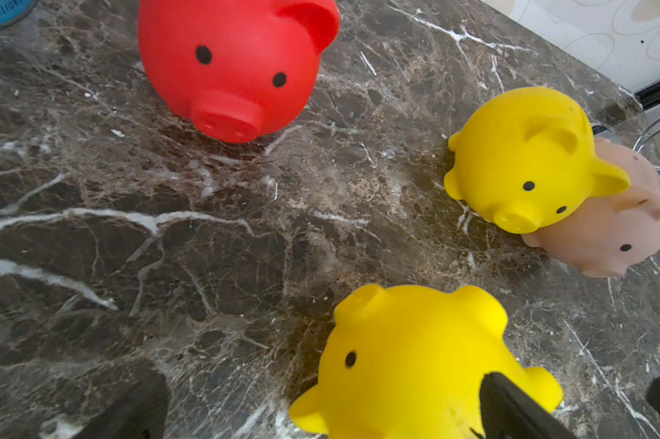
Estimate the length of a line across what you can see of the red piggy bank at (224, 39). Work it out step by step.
Physical span ≈ 9.7 cm
Edges: (138, 39), (334, 39)
Apparent span = 334 - 138 = 196 px
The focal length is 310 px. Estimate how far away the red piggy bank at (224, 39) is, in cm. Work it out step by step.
Distance = focal length · physical span / apparent span = 310 · 9.7 / 196 = 15.3 cm
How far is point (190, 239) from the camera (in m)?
0.195
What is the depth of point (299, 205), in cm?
23.3
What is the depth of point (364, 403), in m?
0.136
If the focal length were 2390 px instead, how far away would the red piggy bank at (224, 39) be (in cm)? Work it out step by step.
Distance = focal length · physical span / apparent span = 2390 · 9.7 / 196 = 118.3 cm
